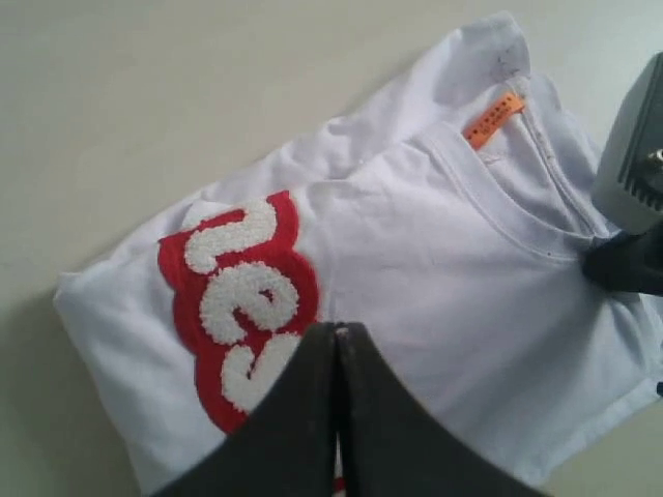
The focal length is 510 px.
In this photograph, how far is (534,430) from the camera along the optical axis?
274mm

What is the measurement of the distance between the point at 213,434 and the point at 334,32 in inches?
10.28

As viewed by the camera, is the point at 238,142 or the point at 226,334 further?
the point at 238,142

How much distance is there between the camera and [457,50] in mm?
322

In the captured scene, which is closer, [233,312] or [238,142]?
[233,312]

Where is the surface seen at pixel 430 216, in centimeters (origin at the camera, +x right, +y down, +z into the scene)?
(5.6, -0.5, 28.2)

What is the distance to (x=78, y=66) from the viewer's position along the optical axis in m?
0.315

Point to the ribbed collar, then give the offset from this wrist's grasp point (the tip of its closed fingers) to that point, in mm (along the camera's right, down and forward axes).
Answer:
(497, 207), offset (95, -42, 176)

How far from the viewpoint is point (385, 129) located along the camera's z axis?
300 mm

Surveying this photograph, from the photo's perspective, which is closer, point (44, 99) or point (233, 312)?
point (233, 312)

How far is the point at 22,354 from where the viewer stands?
0.265m

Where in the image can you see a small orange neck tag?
(494, 116)

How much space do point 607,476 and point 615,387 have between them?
0.051m

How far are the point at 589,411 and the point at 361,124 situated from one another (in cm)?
20.5

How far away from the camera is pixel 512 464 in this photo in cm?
27.1

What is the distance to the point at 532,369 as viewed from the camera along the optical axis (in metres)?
0.278

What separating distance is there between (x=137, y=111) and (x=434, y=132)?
18.0cm

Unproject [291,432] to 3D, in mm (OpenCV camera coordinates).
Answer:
(-5, 30, 73)

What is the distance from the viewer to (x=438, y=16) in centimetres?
36.6
